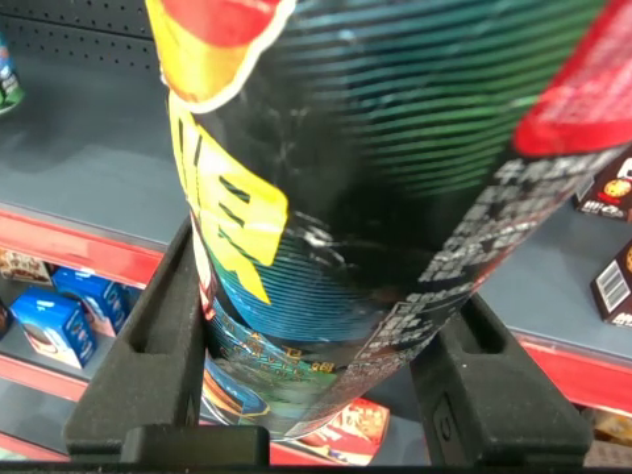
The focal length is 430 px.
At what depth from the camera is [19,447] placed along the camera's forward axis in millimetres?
913

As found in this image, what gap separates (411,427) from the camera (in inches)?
26.61

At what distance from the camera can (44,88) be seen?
21.68 inches

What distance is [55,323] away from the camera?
1.999 ft

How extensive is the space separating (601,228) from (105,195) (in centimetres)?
51.0

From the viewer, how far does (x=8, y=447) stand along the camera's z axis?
914mm

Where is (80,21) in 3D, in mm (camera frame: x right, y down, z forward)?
(-335, -308, 575)

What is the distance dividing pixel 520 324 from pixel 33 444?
105.0 centimetres

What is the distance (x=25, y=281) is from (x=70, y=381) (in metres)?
0.220

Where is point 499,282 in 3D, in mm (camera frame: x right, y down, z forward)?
(164, 41, 406)

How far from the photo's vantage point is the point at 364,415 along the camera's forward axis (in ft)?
1.861

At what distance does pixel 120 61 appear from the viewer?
59.5cm

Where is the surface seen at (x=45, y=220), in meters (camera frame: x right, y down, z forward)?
(-0.280, -0.017, 0.415)

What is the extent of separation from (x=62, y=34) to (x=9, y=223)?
345mm

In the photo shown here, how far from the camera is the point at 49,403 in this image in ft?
3.142

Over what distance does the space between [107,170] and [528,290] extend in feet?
1.466

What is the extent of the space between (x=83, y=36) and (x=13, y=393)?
869 mm

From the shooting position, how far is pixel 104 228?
16.21 inches
